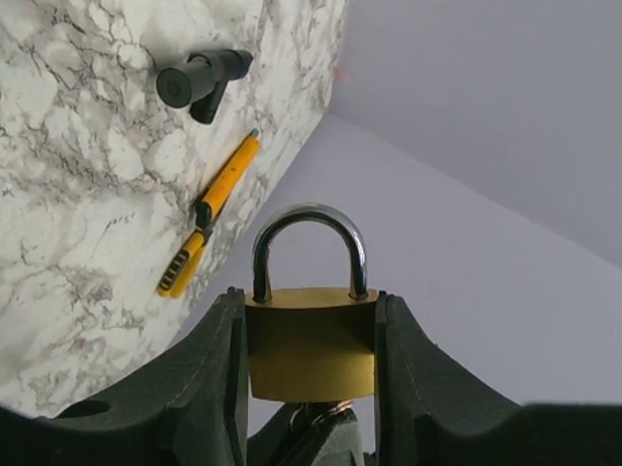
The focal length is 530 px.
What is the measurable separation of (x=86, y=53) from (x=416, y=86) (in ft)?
1.96

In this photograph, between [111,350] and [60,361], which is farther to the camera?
[111,350]

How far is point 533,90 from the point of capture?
27.45 inches

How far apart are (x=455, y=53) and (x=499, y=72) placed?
2.54 inches

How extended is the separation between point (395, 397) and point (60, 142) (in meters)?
0.30

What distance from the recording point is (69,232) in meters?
0.39

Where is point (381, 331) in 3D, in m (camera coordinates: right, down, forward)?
(0.016, 0.022, 0.120)

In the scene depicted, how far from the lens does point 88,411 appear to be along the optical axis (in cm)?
7.2

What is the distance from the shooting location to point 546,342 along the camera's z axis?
2.835 feet

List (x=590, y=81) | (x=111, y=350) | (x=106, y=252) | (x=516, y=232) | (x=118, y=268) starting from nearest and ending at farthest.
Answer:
(x=106, y=252), (x=118, y=268), (x=111, y=350), (x=590, y=81), (x=516, y=232)

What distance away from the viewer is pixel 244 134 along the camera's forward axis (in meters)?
0.63

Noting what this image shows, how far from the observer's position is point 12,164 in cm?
30.4

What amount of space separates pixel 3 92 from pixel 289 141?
581 mm

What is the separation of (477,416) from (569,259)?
961mm

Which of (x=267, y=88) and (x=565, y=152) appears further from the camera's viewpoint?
(x=565, y=152)

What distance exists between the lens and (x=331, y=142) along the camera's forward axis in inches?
38.38

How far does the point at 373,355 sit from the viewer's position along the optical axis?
146 mm

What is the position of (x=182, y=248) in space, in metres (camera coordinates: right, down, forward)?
(-0.149, 0.018, 0.627)

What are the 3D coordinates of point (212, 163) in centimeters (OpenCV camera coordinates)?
(-10.5, -7.5, 57.9)

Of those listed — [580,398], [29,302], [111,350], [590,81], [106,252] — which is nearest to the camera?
[29,302]

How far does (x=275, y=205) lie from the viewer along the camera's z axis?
3.017 feet

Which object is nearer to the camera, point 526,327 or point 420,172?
point 526,327

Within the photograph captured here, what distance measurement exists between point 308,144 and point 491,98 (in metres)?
0.34
